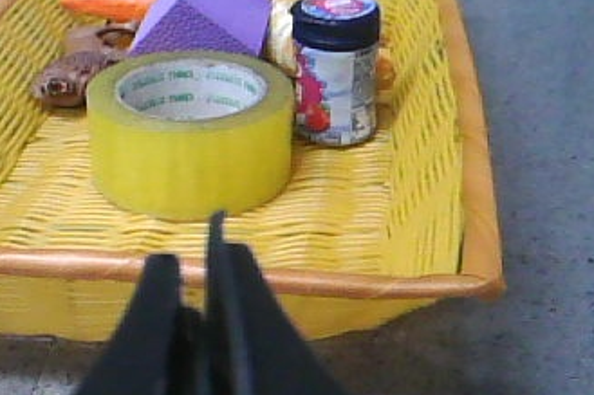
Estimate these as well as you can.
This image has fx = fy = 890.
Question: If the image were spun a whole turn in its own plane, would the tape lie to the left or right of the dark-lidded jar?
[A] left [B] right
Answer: [A]

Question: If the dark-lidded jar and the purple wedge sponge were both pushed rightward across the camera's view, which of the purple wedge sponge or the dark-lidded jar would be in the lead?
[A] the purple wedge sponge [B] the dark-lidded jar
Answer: [B]

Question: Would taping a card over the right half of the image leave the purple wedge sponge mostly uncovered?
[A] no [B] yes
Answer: [B]

